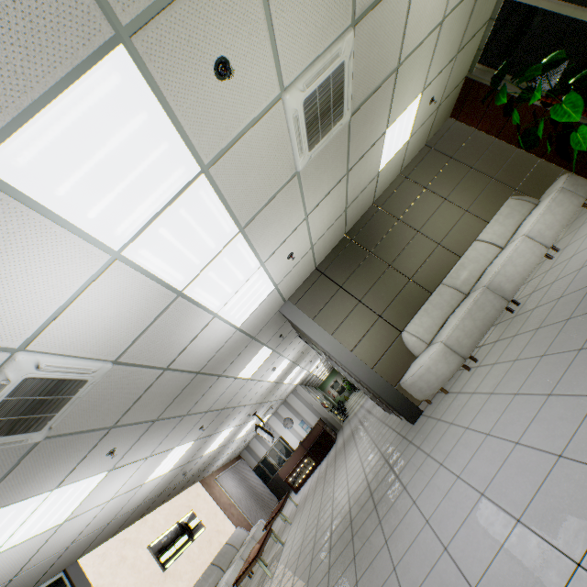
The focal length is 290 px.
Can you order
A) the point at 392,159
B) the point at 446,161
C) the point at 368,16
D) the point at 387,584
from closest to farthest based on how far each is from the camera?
1. the point at 387,584
2. the point at 368,16
3. the point at 392,159
4. the point at 446,161

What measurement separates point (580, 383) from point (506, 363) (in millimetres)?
1456

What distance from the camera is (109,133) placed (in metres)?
1.78

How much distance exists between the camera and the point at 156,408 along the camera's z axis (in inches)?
182

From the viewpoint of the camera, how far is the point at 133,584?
670 cm

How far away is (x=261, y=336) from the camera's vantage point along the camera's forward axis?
6.43m

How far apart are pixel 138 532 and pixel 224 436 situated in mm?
3192

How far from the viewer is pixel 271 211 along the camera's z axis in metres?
3.67

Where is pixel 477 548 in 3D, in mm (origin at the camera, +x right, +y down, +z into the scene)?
(1250, 1730, 1995)

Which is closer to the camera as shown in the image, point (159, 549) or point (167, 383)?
point (167, 383)

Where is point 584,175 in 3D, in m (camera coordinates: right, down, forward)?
(6.04, -2.45, 6.09)

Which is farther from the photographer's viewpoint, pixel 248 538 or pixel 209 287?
pixel 248 538

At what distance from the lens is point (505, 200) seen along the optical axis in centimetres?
623

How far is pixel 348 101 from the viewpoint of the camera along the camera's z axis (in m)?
3.38

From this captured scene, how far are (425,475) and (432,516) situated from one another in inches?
29.8

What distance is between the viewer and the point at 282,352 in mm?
8891

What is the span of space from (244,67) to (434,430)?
4741 mm

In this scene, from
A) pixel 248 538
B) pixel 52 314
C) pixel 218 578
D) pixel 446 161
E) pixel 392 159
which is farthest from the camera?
pixel 248 538

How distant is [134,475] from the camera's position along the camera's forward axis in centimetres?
571

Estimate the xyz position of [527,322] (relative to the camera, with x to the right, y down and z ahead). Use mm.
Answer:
(3155, 389, 3951)

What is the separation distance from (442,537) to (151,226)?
3482 mm

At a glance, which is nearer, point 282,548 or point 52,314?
point 52,314

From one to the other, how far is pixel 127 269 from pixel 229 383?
4.85 meters
